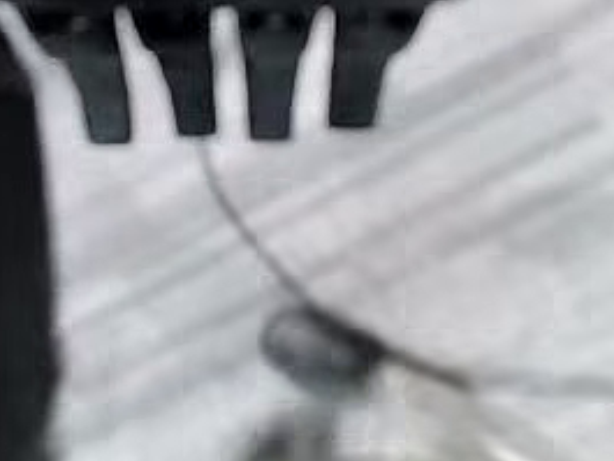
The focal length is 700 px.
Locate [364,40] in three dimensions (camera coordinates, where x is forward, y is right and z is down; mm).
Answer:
(117, 10, -32)

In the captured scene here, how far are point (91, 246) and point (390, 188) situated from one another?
0.291 metres

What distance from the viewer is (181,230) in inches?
26.04

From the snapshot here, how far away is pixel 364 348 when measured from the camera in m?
0.658

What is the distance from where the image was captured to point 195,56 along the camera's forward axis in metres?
0.118

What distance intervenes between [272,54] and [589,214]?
23.77 inches

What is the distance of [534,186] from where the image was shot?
0.664 meters

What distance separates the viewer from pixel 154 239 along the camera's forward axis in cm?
66.4

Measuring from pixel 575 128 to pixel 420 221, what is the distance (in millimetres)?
169

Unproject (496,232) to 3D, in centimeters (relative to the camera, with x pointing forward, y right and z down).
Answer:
(66.0, 17.3, 0.1)

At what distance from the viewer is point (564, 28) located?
2.169 feet

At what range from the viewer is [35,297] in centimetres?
7.4

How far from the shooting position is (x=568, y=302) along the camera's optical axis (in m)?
0.666

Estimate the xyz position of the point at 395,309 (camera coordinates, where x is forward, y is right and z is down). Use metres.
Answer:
(0.656, 0.079, 0.071)

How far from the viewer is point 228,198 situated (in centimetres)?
65.8

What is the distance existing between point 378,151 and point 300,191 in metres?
0.082
